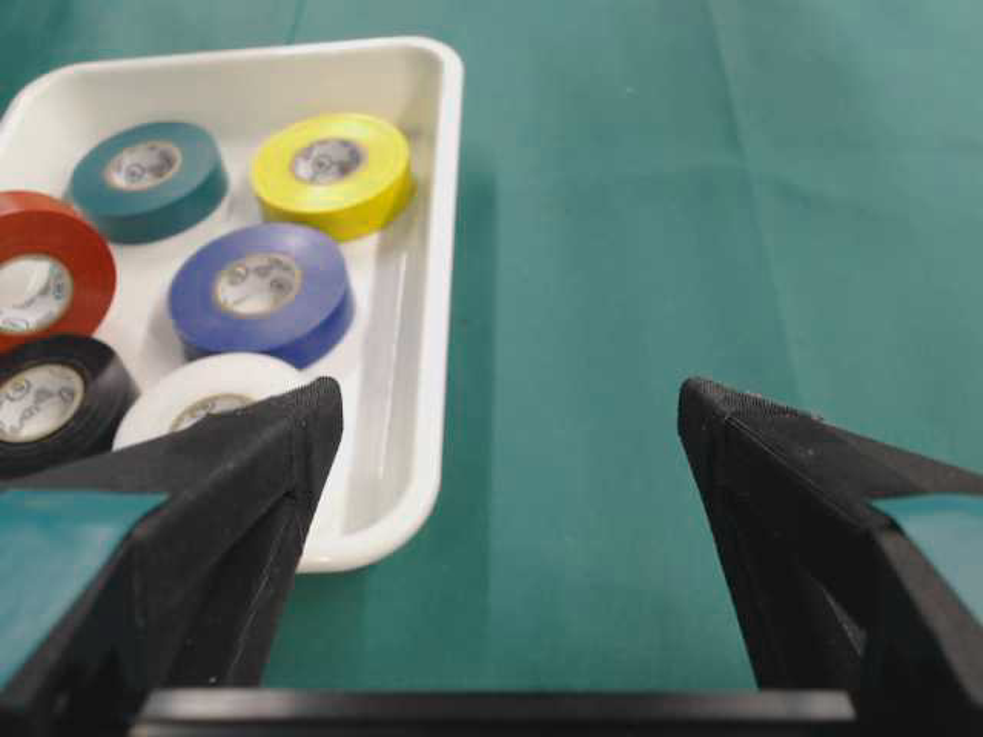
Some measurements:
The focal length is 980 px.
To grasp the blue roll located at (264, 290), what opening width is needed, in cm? 7.6 centimetres
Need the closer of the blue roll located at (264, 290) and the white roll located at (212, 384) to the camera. The white roll
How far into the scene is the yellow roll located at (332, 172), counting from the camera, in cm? 45.8 centimetres
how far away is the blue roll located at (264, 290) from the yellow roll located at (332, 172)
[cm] 7.1 centimetres
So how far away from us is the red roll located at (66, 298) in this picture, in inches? 15.7 inches
